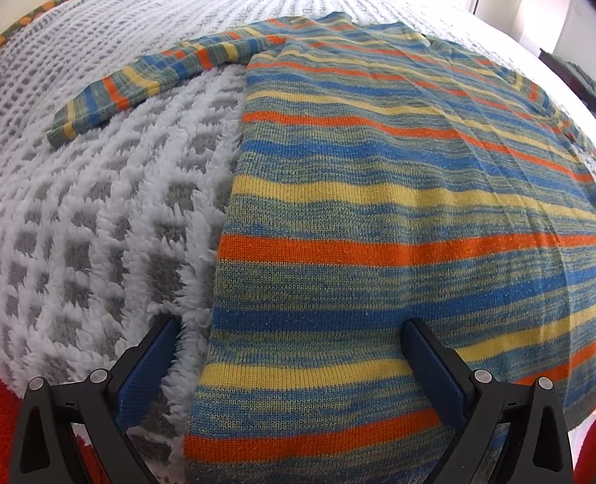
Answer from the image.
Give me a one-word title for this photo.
Stripes

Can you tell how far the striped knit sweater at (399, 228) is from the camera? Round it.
About 4 inches

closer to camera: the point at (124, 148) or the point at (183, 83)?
The point at (124, 148)

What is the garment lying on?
A fluffy white and grey blanket

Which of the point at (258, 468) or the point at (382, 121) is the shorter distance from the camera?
The point at (258, 468)

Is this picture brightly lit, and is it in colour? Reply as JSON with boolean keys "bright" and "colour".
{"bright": true, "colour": true}

